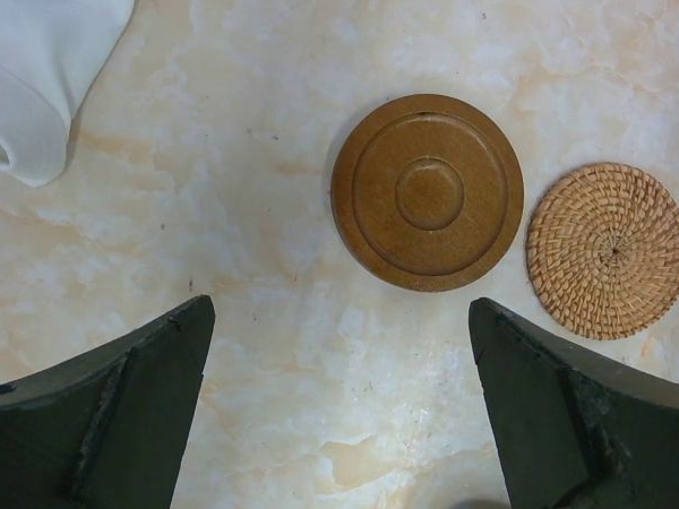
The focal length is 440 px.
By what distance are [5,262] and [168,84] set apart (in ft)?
0.41

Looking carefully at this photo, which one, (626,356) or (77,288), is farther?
(626,356)

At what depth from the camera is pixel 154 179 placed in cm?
23.2

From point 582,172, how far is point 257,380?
22.4 centimetres

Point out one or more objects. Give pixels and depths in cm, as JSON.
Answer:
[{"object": "woven coaster", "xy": [608, 250], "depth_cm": 26.4}, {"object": "dark wooden coaster", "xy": [428, 191], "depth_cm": 24.7}, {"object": "white cloth", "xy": [39, 60], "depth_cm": 20.5}]

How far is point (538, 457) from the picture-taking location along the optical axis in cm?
9.9

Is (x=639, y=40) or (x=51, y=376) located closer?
(x=51, y=376)

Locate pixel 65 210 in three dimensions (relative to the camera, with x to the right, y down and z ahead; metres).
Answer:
(-0.142, -0.023, 0.226)

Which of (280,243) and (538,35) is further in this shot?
(538,35)

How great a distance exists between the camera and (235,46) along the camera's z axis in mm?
238

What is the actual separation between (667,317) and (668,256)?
39 millimetres

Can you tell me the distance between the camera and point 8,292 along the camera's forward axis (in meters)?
0.22

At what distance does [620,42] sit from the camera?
10.64 inches

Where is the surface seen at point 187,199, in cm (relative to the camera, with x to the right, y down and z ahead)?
(-8.1, -2.9, 23.5)

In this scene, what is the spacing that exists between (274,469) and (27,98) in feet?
0.73

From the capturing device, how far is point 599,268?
263 millimetres

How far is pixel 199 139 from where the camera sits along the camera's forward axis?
23.6 cm

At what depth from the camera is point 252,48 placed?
23.9cm
